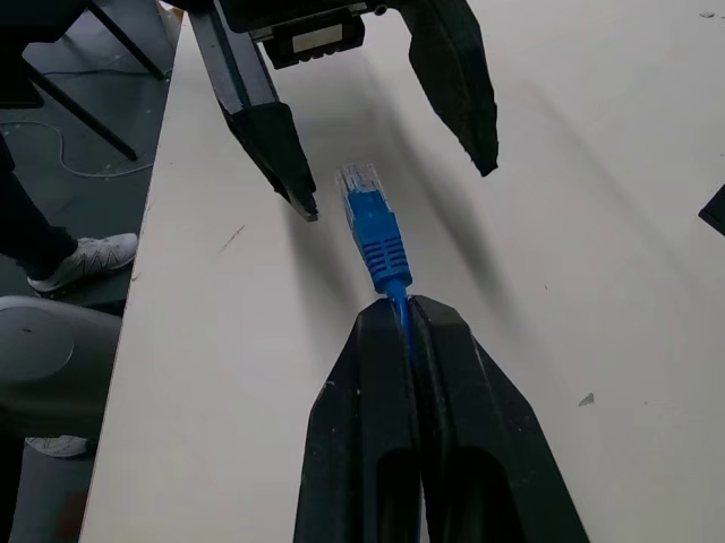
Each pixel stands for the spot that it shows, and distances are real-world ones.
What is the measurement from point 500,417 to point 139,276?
17.2cm

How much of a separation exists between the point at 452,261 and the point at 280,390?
0.280 feet

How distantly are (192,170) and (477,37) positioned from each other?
150mm

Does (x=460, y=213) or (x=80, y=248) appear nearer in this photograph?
(x=460, y=213)

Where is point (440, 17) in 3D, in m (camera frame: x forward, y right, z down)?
(0.136, 0.026, -0.078)

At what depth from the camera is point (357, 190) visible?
126mm

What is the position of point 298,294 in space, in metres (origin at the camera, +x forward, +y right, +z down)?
(0.179, -0.023, 0.009)

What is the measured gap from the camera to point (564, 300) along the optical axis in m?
0.173

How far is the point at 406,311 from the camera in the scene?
9.5 centimetres

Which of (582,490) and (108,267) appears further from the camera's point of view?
(108,267)

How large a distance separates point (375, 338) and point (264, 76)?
94mm

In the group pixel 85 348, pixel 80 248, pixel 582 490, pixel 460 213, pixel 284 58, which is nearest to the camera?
pixel 582 490

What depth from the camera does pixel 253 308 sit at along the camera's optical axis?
17.6 centimetres

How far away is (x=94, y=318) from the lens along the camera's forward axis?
13.72 inches

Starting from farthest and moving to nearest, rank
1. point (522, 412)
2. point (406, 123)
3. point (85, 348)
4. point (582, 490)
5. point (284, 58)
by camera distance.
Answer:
point (85, 348), point (406, 123), point (284, 58), point (582, 490), point (522, 412)

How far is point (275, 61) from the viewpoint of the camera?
170 millimetres

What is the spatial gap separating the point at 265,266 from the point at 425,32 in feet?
0.348

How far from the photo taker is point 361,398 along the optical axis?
0.212 ft

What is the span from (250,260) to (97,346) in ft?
0.705

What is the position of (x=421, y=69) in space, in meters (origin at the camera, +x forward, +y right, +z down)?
(0.163, 0.024, -0.074)

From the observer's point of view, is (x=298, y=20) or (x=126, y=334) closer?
(x=298, y=20)

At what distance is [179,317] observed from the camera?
0.178m

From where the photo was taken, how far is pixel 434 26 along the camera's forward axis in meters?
0.139
